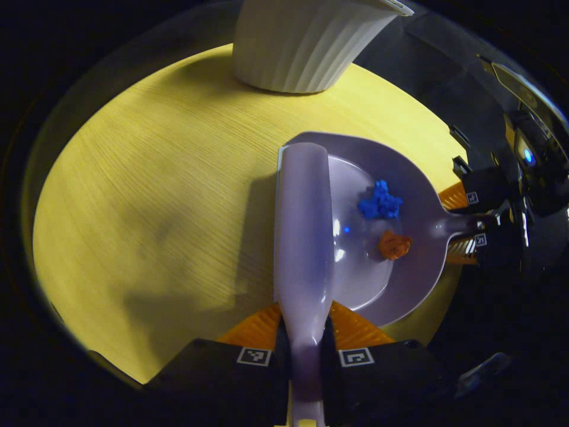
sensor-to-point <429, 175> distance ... 19.6 centimetres
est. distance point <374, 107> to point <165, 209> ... 32.6 centimetres
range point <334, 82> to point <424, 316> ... 39.3 centimetres
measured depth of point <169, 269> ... 14.3 centimetres
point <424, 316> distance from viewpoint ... 16.1 centimetres
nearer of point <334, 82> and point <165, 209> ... point <165, 209>
